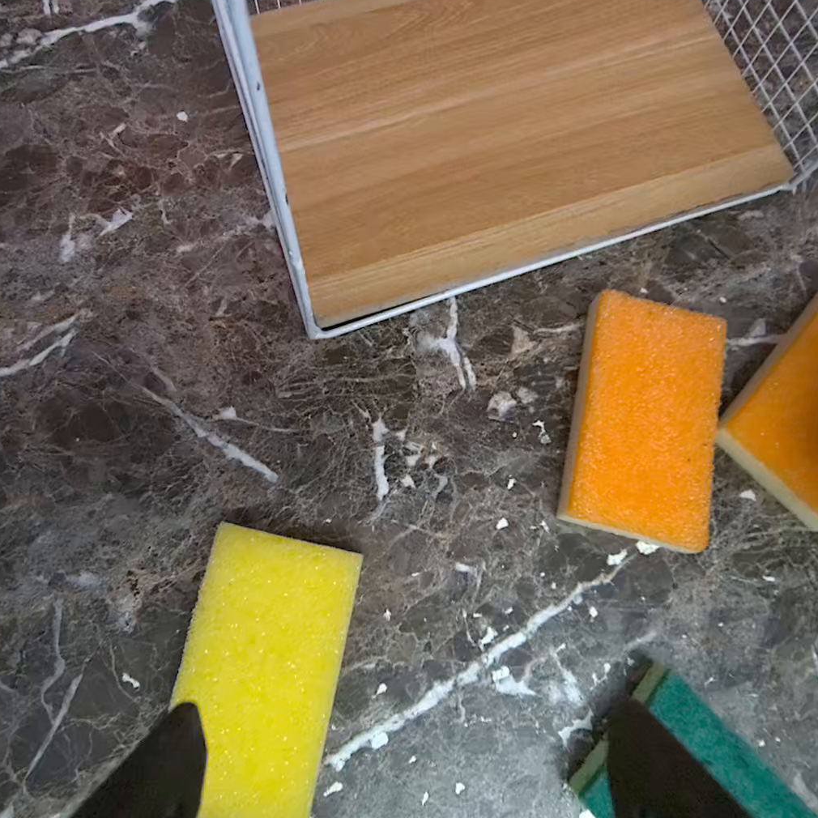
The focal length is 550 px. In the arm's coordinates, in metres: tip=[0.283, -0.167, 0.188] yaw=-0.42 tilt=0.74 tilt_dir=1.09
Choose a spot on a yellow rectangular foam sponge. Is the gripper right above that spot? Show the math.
Yellow rectangular foam sponge: pixel (274, 606)
Going straight down, the gripper lands at: (374, 637)
Error right in the picture ≈ -0.046 m
Error up in the picture ≈ 0.015 m
Picture right, in the arm's axes = (cos(yaw), sin(yaw)) = (cos(-0.42), sin(-0.42)) = (0.913, -0.408)
Picture up, in the arm's axes = (-sin(yaw), cos(yaw)) = (0.408, 0.913)
Move = error right × picture right + error up × picture up = -0.046 × (0.913, -0.408) + 0.015 × (0.408, 0.913) = (-0.036, 0.032) m
New position = tip + move = (0.283, -0.167) + (-0.036, 0.032) = (0.247, -0.135) m
Distance to move = √((-0.036)² + 0.032²) = 0.048 m
Lined up (within 0.02 m)? 0.048 ≥ 0.02, so no
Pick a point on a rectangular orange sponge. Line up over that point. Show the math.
Rectangular orange sponge: pixel (652, 363)
Going straight down, the gripper lands at: (374, 637)
Error right in the picture ≈ 0.144 m
Error up in the picture ≈ 0.127 m
Picture right, in the arm's axes = (cos(yaw), sin(yaw)) = (cos(-0.42), sin(-0.42)) = (0.913, -0.408)
Picture up, in the arm's axes = (-sin(yaw), cos(yaw)) = (0.408, 0.913)
Move = error right × picture right + error up × picture up = 0.144 × (0.913, -0.408) + 0.127 × (0.408, 0.913) = (0.183, 0.057) m
New position = tip + move = (0.283, -0.167) + (0.183, 0.057) = (0.466, -0.110) m
Distance to move = √(0.183² + 0.057²) = 0.192 m
Lined up before the move (within 0.02 m)? 0.192 ≥ 0.02, so no
